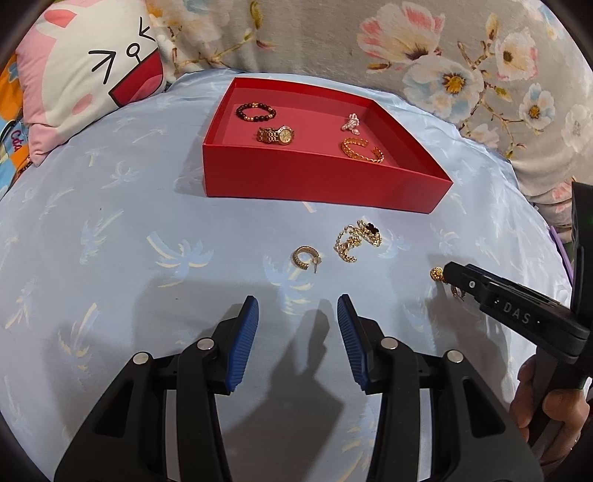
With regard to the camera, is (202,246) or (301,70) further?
(301,70)

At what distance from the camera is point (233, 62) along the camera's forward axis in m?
0.39

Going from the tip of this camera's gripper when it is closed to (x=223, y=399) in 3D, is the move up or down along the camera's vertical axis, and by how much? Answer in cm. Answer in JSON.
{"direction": "down", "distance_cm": 4.7}

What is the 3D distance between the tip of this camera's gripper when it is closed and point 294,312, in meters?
0.009

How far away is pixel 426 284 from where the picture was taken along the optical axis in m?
0.17

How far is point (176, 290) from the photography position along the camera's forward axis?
0.12 m

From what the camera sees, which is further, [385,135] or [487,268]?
[385,135]

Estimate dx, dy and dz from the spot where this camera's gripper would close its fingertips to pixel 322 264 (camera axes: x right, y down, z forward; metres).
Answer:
(0.019, -0.018, 0.029)

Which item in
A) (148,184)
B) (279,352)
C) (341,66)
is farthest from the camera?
(341,66)

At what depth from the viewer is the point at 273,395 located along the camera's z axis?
9.9 cm

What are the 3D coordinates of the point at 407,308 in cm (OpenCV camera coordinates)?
(8.2, 5.0, 14.9)

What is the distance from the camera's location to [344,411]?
0.324 ft

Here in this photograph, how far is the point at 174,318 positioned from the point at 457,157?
537 millimetres

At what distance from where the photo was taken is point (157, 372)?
0.206ft

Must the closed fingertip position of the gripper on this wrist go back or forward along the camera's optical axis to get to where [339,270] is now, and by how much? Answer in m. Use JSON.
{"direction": "forward", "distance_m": 0.028}

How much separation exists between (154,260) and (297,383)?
0.12 meters

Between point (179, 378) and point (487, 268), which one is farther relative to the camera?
point (487, 268)

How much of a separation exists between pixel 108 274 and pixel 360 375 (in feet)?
0.52

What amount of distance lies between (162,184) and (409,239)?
0.23 m

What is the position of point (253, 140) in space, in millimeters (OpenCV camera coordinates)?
(-51, -117, 246)

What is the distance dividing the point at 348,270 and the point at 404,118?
15.85 inches

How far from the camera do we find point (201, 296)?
0.12 meters

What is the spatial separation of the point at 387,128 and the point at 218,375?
36.3 centimetres

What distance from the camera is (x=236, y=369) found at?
7.1 centimetres

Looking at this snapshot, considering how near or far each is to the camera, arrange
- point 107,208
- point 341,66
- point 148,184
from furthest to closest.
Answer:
1. point 341,66
2. point 148,184
3. point 107,208

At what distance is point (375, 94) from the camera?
1.379 feet

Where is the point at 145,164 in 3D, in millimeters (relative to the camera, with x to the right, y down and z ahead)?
(-155, -78, 187)
